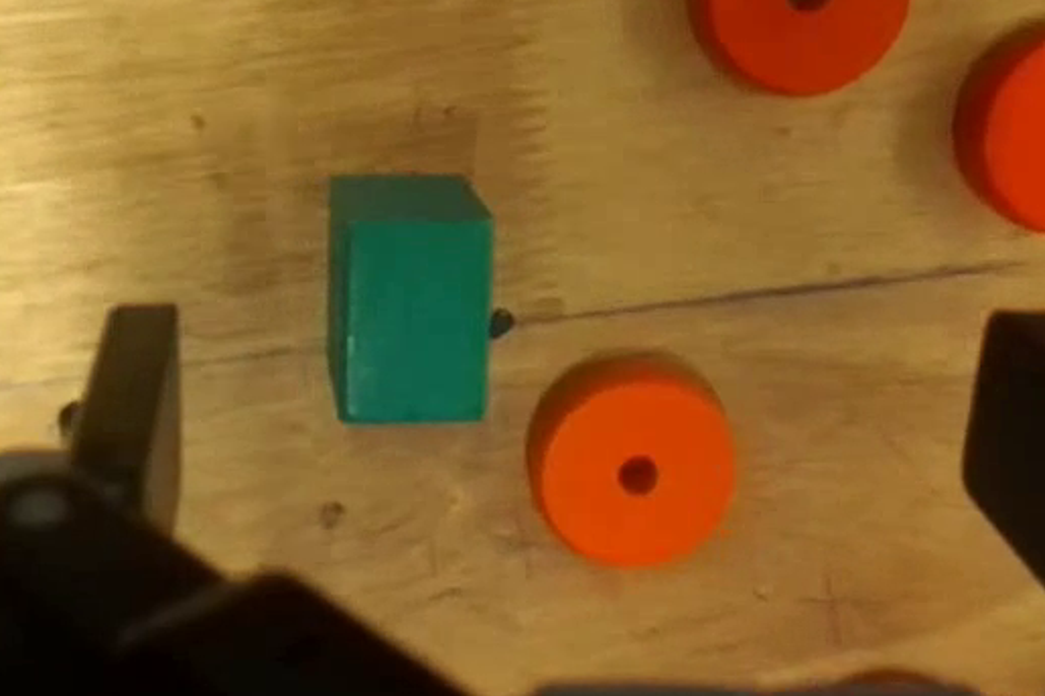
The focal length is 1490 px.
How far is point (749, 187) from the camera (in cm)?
26.6
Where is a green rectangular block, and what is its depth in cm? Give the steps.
Pixel: (410, 230)
Edge pixels: (330, 298), (490, 300)
Apparent size = sqrt((490 - 330)^2 + (300 - 298)^2) = 160 px
Physical size ≈ 2.5 cm
Distance = focal length * physical size / apparent size = 1490 * 2.5 / 160 = 23.3 cm
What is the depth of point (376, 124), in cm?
26.1
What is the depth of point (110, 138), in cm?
25.9
